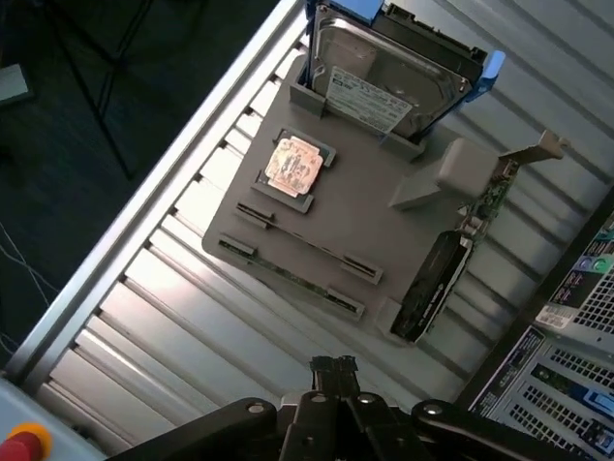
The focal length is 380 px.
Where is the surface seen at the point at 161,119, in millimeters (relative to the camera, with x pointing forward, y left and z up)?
(1178, 451, 343)

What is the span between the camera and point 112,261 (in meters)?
0.36

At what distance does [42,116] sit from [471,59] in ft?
4.50

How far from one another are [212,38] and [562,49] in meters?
1.07

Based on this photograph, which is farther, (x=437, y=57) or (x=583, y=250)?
(x=583, y=250)

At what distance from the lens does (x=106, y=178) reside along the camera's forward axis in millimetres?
1180

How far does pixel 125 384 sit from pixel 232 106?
0.937 ft

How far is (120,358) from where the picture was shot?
358 millimetres

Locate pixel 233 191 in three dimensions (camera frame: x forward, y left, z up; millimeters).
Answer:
(356, 68, 36)

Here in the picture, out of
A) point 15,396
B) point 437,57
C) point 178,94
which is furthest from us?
point 178,94

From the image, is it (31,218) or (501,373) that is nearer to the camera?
(501,373)

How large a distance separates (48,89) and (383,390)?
1356 mm

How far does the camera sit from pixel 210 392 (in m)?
0.36

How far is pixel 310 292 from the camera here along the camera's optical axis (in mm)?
354

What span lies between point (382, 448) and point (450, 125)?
35.1cm

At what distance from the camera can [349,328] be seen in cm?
36.2

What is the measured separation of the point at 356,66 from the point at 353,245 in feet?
0.53

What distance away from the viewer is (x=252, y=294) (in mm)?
361

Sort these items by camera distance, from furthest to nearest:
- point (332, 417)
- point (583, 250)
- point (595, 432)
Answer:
1. point (583, 250)
2. point (595, 432)
3. point (332, 417)

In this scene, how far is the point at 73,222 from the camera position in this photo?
1181 millimetres

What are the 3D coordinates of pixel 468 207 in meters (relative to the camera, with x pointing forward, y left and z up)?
(0.316, -0.134, 0.019)

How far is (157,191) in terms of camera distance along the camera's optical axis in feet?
1.19
